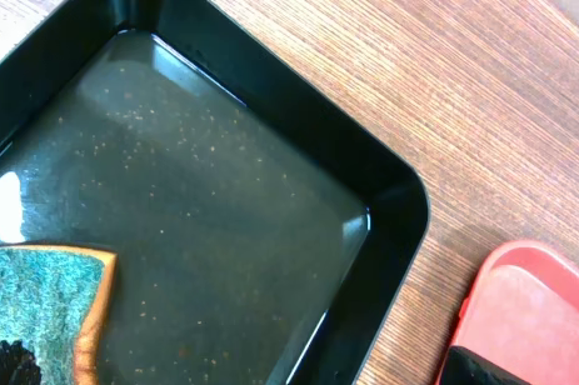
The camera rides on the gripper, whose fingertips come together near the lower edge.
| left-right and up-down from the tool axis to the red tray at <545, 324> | 19.7 cm right, 9.7 cm down |
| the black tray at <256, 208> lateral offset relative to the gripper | 1.0 cm right |
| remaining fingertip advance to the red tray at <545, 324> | 13.3 cm |
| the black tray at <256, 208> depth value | 21.1 cm |
